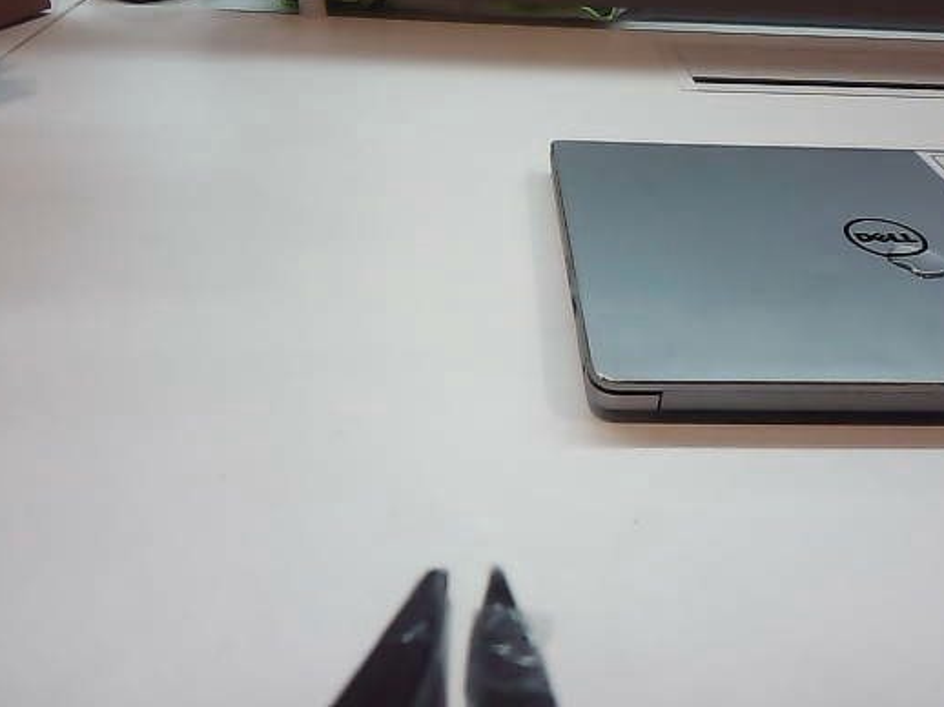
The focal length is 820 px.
> Hey, is the laptop near (824, 399) within 140mm of your fingertips right now? Answer yes or no.
No.
> Sideways move to line up with the round logo near (888, 239), please. Report lengths in mm. A rough figure will do. Positive means right.
178
